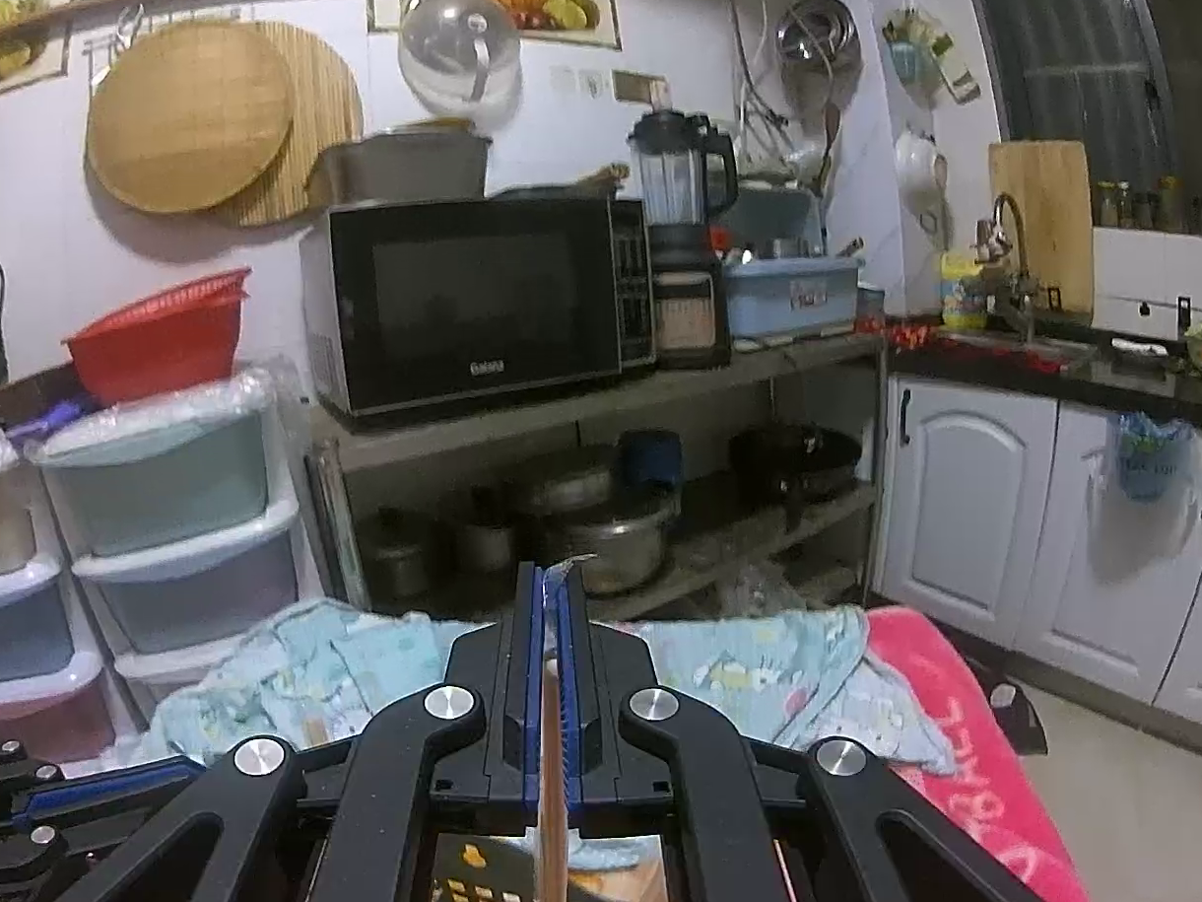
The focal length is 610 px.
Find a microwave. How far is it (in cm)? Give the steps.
Pixel: (434, 309)
Opposite edges: (471, 200), (484, 401)
Size in pixels = sqrt((484 - 471)**2 + (401 - 200)**2) = 201 px
Actual size ~ 26.2 cm
Distance from the camera = focal length * actual size / size in pixels = 610 * 26.2 / 201 = 79.5 cm
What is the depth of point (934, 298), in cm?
147.0
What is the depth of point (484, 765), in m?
0.068
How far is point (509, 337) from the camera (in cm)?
79.2
